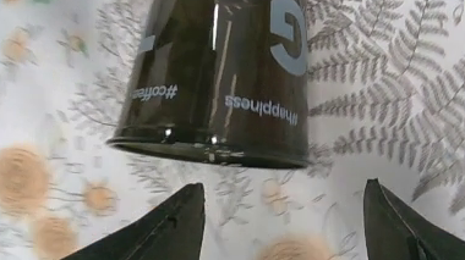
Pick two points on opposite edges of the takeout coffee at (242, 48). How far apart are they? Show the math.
Actual size: about 6.5 cm
Endpoints: (142, 39), (306, 54)
Size in the image = sqrt((306 - 142)^2 + (54 - 39)^2) = 165 px
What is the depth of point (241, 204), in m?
0.252
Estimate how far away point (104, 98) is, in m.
0.270
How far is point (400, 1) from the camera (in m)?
0.237
